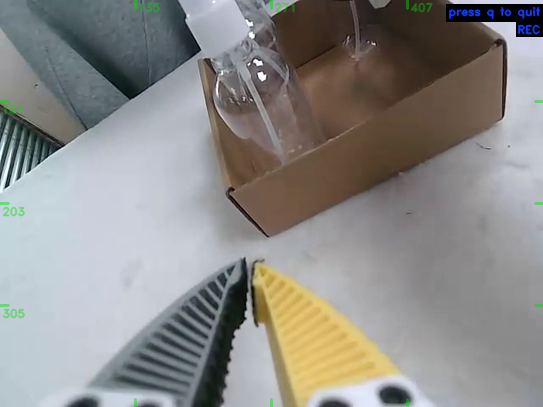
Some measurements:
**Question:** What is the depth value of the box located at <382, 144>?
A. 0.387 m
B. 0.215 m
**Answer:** B

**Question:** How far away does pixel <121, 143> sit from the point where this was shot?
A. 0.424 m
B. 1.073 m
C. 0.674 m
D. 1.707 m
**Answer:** A

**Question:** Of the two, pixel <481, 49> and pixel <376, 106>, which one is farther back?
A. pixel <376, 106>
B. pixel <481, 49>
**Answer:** A

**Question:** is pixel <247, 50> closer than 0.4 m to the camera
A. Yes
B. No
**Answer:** A

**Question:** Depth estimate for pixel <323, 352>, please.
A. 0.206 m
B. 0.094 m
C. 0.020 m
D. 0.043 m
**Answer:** B

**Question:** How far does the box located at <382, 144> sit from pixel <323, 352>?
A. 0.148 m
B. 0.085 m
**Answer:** A

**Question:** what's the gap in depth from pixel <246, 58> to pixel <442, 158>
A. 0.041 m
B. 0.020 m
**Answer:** A

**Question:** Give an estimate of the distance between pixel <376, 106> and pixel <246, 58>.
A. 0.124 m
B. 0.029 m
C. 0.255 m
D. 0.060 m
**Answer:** A

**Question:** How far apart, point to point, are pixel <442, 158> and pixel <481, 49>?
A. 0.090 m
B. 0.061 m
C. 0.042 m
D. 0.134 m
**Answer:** B

